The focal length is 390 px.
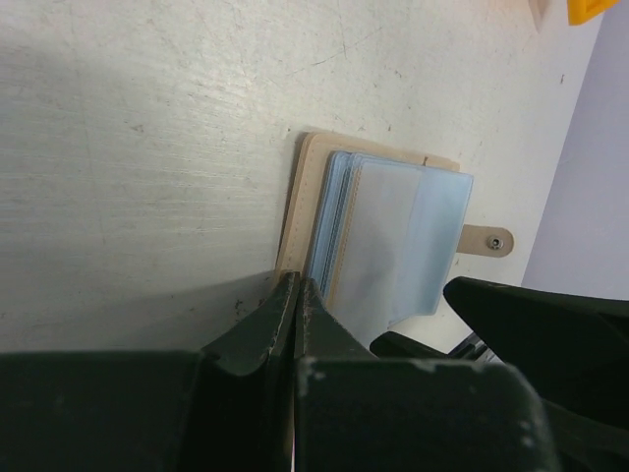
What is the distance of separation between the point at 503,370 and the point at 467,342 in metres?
0.473

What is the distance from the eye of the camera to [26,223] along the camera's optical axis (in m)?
0.080

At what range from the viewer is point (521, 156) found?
1.359 ft

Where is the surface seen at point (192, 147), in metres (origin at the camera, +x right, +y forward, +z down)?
(-0.033, 0.106, -0.026)

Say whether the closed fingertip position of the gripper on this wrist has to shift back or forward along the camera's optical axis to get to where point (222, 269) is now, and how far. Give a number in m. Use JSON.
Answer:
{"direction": "back", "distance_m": 0.023}

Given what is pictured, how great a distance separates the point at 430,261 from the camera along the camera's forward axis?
23.8 cm

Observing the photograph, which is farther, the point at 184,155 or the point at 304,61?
the point at 304,61

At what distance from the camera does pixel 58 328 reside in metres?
0.091

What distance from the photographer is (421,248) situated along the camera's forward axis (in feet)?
0.736

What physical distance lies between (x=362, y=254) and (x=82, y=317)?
117mm

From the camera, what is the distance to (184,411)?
0.032 m

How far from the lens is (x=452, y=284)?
0.622ft

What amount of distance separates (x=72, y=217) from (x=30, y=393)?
0.065m

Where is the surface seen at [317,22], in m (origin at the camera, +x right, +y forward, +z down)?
(0.002, 0.129, -0.073)

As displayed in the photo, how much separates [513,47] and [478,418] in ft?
1.118

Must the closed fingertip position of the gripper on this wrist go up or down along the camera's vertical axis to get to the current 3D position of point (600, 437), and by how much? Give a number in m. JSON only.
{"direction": "down", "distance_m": 0.034}

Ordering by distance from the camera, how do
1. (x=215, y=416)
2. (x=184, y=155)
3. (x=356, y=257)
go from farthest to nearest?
(x=356, y=257), (x=184, y=155), (x=215, y=416)

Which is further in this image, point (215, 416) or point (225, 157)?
point (225, 157)

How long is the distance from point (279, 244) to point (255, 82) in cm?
5.7

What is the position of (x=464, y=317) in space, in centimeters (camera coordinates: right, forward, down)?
(7.5, 18.9, 3.8)

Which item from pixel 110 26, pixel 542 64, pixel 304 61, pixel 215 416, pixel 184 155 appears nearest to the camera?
pixel 215 416

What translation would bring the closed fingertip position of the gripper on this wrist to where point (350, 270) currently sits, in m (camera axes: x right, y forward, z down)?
(0.022, 0.027, -0.003)

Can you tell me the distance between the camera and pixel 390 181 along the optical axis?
17.9 cm

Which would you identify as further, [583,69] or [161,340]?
[583,69]

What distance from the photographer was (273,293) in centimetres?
12.1

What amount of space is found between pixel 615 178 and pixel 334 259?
0.666 metres

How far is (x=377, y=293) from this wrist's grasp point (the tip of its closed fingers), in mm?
67
